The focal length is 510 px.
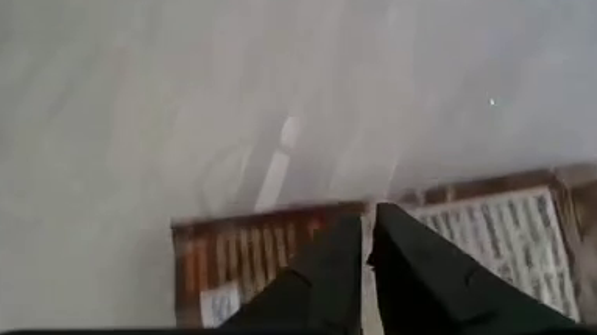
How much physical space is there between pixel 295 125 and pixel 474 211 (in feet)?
0.193

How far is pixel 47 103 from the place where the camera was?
6.08 inches

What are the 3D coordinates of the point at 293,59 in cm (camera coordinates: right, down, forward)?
(-0.1, -3.3, 15.6)

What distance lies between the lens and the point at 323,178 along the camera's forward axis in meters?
0.150

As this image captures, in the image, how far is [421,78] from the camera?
0.506ft

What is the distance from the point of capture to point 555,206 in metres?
0.147

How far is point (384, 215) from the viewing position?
0.324 feet

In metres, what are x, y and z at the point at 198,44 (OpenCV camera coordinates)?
(-0.031, -0.038, 0.157)

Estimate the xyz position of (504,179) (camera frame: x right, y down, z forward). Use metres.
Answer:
(0.062, 0.004, 0.149)

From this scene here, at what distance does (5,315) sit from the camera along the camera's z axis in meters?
0.145

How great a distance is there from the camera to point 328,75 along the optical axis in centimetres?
15.5

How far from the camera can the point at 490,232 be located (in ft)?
0.481

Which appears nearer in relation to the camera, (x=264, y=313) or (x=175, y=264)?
(x=264, y=313)

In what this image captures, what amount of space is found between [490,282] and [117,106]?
0.122 m

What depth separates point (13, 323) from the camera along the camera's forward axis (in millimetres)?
145

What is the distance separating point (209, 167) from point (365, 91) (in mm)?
52

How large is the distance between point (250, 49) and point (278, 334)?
5.12 inches

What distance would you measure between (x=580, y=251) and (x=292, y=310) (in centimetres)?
11.7

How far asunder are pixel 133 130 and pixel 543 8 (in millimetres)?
135

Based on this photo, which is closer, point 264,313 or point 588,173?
point 264,313

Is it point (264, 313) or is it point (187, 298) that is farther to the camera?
point (187, 298)
